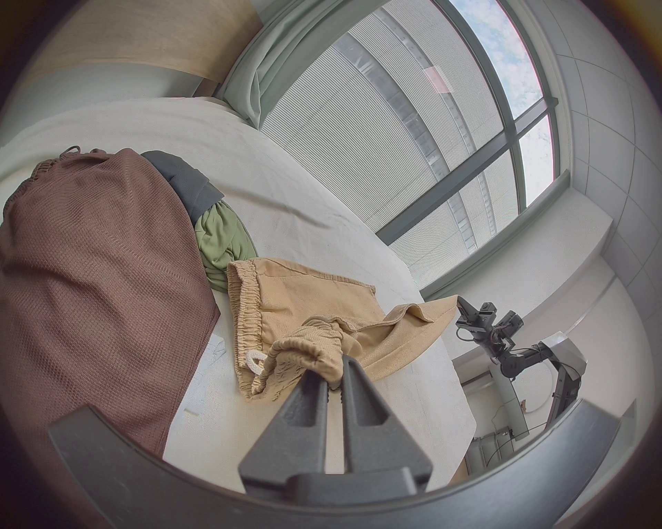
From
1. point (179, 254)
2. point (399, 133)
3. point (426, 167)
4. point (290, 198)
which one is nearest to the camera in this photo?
point (179, 254)

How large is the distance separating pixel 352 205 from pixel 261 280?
4.010 ft

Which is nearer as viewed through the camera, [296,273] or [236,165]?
[296,273]

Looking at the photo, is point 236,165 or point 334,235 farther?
point 334,235

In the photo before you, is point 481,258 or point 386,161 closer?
point 386,161

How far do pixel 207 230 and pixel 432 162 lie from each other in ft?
5.08

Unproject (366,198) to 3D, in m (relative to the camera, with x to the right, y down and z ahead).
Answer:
(0.273, -0.510, 1.304)

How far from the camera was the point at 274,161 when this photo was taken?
0.64 metres

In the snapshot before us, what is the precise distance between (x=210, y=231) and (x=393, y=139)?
127.6 centimetres

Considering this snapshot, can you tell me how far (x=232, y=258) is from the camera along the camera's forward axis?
22.2 centimetres

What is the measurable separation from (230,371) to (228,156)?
506 mm

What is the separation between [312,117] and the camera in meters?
0.85

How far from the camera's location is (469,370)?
1.71 metres

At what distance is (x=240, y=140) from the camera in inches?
20.81

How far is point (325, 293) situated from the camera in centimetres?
35.8

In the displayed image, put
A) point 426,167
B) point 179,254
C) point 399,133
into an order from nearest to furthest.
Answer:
point 179,254 → point 399,133 → point 426,167

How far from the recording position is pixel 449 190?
1210mm

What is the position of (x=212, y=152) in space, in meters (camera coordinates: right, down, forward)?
(-0.298, -0.285, 0.352)

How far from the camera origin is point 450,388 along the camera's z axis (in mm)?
629

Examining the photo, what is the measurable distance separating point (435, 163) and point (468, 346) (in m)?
1.83

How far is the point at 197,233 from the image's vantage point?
0.626ft

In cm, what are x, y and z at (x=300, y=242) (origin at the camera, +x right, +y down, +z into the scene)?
(-7.5, -5.6, 43.2)

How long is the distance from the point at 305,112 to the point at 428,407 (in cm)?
143.7
